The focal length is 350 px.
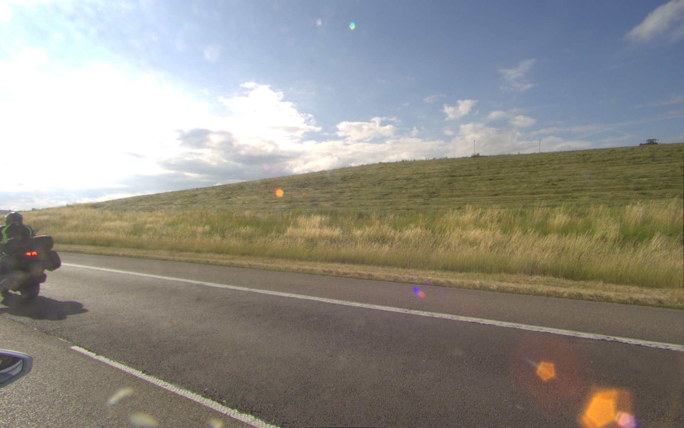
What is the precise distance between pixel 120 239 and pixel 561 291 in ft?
85.1

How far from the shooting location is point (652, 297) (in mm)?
7555

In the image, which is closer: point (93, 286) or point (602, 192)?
point (93, 286)

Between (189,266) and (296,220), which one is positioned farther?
(296,220)

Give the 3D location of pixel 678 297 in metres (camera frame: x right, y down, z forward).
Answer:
(7.33, 1.61, 7.63)

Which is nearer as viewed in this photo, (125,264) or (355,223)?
(125,264)

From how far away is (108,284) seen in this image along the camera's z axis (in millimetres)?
8768

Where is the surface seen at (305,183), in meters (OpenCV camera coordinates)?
(-6.88, -6.57, 64.65)

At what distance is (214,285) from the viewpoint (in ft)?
28.4

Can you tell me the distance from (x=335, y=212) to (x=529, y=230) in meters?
16.8

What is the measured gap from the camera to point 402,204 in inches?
1315

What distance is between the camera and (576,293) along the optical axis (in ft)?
24.5

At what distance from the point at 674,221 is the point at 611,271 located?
386 inches

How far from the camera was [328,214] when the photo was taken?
30401 millimetres

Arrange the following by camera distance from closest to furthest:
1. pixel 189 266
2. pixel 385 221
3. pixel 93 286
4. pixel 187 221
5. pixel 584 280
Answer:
pixel 93 286
pixel 584 280
pixel 189 266
pixel 385 221
pixel 187 221

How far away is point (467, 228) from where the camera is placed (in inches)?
773

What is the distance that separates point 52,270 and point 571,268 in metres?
12.6

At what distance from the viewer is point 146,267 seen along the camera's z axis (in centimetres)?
1244

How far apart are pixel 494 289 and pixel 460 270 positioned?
10.9 feet

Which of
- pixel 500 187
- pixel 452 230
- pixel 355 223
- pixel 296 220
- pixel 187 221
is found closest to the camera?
pixel 452 230

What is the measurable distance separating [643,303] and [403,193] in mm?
32887

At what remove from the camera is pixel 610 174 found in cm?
3497

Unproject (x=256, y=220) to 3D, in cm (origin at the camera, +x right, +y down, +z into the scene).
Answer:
(-729, 4, 2964)
